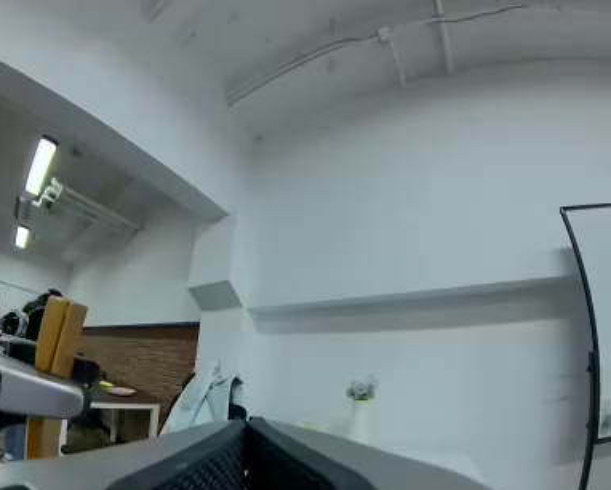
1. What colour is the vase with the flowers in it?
The vase is white.
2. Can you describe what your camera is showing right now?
I see a tilted-up view of a white-walled room with pipes along the ceiling, a vase of flowers near the wall, a framed white board at the right, and an opening on the left to an area with a table and a brick wall.
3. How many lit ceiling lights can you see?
Two lights.
4. I need the actual distance from the spot at pixel x=55, y=332 to pixel x=269, y=412, not the on-screen one. A rough figure will do. Write numbers in words.
one hundred forty-six centimetres
5. pixel x=384, y=133 or the spot at pixel x=55, y=332 nearer to camera
the spot at pixel x=55, y=332
6. How much distance separates the camera from pixel x=163, y=391? A rough figure will do. Write numbers in words.
one hundred sixty centimetres
